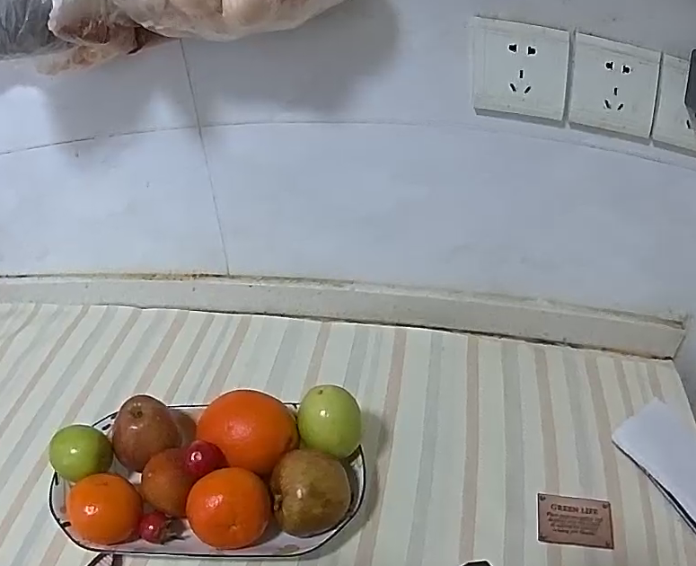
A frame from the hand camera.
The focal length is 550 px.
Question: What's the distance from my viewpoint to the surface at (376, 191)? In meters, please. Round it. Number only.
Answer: 0.56

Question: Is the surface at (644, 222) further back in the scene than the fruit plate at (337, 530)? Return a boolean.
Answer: true

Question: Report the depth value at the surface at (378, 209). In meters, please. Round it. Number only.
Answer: 0.57

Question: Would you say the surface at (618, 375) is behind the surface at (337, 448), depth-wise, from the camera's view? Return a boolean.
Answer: true

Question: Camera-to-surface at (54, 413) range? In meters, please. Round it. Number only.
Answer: 0.52

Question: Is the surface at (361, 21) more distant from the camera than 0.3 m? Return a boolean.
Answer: true

